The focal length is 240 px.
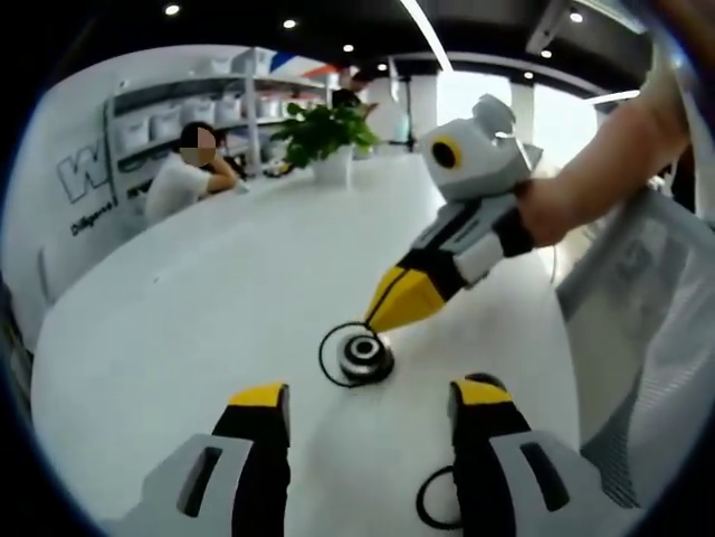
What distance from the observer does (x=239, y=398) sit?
84mm

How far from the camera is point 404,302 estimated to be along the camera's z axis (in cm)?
14.1

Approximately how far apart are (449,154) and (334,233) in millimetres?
281

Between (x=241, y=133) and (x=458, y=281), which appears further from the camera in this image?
(x=241, y=133)

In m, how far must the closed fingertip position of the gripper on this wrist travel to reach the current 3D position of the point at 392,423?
0.05

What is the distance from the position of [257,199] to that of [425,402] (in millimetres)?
744

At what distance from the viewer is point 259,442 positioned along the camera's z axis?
60mm

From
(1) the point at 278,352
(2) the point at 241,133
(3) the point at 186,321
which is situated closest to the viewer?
(1) the point at 278,352

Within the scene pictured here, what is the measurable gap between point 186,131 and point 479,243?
4.374 ft

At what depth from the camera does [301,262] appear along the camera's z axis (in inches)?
12.84

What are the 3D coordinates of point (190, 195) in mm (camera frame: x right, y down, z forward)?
(-838, -383, 867)

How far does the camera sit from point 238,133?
2.03m

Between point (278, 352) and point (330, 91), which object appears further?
point (330, 91)

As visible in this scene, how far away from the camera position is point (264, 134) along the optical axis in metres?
2.31

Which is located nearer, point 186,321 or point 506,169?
point 506,169

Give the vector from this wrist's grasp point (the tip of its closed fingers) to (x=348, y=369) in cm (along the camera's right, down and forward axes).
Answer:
(-1.6, 0.9, 4.5)

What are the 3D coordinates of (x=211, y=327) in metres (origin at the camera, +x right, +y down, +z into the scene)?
(-0.171, 0.058, 0.221)

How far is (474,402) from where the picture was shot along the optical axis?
8.0 centimetres

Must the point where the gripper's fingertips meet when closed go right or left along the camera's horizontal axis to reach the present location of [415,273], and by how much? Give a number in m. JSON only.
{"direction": "right", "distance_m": 0.028}

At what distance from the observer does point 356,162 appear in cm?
123.6

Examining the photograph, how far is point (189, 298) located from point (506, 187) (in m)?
0.38

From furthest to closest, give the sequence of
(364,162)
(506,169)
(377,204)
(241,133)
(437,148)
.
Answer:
(241,133)
(364,162)
(377,204)
(437,148)
(506,169)

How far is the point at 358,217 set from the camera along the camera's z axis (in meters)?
0.46

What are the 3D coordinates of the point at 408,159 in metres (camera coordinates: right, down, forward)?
(0.265, -0.710, 1.323)

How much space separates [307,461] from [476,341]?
16.9 centimetres

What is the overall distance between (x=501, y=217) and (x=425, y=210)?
14.58 inches

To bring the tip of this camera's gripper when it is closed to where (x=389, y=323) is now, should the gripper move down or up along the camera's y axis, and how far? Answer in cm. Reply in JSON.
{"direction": "up", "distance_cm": 2.8}
